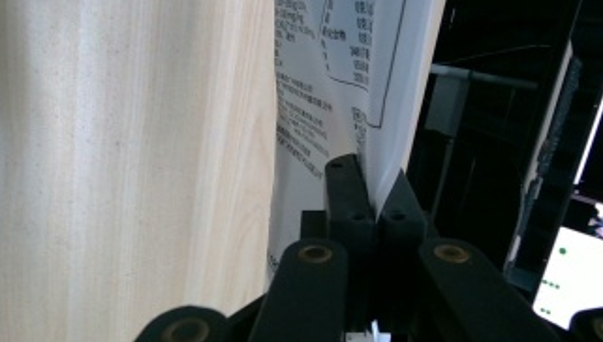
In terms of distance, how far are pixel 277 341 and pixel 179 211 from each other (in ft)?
0.772

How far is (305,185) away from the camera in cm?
14.1

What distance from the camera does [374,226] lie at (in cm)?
7.9

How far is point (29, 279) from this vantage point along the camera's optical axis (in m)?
0.209

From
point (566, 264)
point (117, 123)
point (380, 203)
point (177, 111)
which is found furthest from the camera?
point (566, 264)

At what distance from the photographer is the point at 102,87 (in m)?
0.210

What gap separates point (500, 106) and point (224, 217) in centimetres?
158.2

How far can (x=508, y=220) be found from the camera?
1.215 m

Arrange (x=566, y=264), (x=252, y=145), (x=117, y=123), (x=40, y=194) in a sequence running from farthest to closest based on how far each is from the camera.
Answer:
1. (x=566, y=264)
2. (x=252, y=145)
3. (x=117, y=123)
4. (x=40, y=194)

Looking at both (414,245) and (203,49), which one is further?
(203,49)

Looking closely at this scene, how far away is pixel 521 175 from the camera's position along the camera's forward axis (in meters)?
1.215

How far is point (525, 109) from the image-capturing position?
5.053 ft

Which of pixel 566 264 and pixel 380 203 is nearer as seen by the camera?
pixel 380 203

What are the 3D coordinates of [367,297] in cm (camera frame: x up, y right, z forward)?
(-2.6, 1.3, 8.2)

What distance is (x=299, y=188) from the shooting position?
147 mm

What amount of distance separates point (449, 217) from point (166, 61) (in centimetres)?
135.8

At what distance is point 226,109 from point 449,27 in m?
1.748

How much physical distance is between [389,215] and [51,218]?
0.630ft

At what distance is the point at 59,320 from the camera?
0.229 metres

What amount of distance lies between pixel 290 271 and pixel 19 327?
0.211m

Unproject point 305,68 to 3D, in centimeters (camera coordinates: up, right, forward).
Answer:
(2.9, 0.1, 11.3)

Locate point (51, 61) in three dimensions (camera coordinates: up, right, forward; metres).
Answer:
(0.050, -0.112, 0.188)

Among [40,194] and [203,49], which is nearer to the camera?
[40,194]
